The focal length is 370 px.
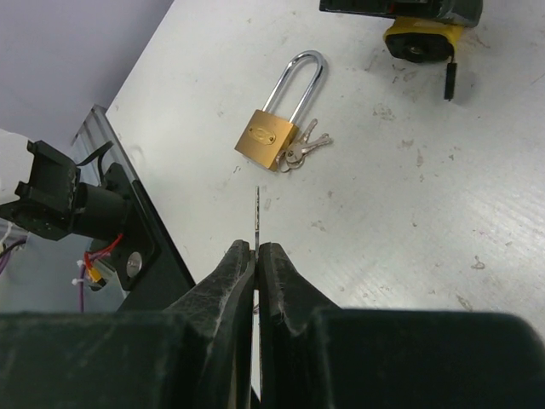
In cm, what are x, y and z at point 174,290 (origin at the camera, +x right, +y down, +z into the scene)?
(-9.9, 8.8, 37.3)

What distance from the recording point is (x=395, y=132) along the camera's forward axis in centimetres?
27.4

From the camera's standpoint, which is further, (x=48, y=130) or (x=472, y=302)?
(x=48, y=130)

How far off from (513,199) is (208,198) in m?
0.269

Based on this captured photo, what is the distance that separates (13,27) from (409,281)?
2.091ft

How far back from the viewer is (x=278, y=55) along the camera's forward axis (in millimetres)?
382

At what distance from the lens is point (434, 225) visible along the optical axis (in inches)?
9.34

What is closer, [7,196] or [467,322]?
[467,322]

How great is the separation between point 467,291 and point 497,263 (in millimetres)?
23

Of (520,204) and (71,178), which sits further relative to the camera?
(71,178)

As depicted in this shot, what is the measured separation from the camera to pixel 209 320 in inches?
2.83

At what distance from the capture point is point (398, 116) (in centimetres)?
27.5

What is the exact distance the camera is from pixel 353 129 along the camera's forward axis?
0.976 ft

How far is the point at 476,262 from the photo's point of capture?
0.217 m

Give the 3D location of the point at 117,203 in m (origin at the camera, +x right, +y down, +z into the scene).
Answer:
(-0.189, -0.002, 0.446)

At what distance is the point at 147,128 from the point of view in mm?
517

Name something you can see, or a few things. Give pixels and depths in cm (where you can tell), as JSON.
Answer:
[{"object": "long silver shackle", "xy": [319, 72], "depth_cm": 33.0}, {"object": "thin metal key", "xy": [256, 216]}]

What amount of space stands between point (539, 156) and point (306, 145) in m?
0.164
